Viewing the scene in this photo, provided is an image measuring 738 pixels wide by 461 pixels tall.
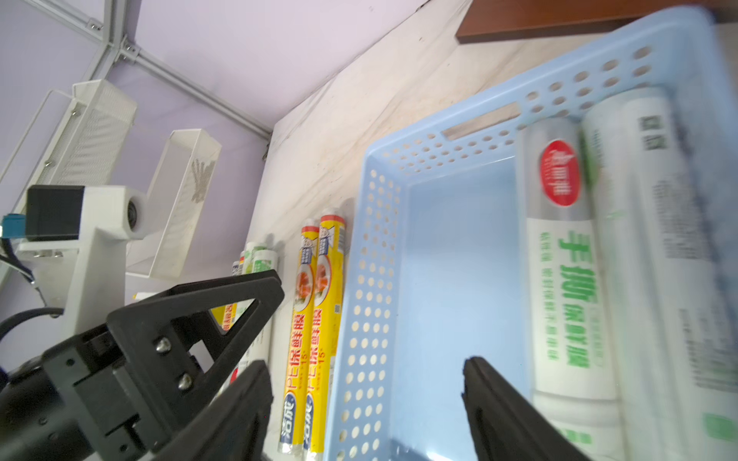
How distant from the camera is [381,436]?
267mm

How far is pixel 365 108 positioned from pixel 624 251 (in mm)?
434

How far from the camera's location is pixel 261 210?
0.72 meters

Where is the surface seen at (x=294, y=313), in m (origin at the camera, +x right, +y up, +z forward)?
(-0.109, -0.127, 0.401)

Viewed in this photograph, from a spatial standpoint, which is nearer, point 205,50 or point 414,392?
point 414,392

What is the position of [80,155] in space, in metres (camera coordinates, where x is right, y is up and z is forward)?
(-0.531, 0.121, 0.482)

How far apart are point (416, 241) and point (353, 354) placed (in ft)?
0.47

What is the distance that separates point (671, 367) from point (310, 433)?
1.063 ft

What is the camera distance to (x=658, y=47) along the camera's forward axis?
0.519ft

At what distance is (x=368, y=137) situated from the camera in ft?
1.51

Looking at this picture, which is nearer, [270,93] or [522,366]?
[522,366]

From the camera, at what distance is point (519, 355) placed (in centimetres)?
22.0

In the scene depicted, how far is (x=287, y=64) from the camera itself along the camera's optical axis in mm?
622

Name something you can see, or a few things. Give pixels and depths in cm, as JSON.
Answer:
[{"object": "yellow rolls", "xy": [329, 311], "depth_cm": 36.0}, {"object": "white rolls", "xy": [558, 279], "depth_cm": 17.6}]

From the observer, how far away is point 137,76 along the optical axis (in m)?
0.67

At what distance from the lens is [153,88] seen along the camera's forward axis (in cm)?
69.1

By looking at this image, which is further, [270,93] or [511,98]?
[270,93]

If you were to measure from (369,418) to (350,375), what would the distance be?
0.158ft
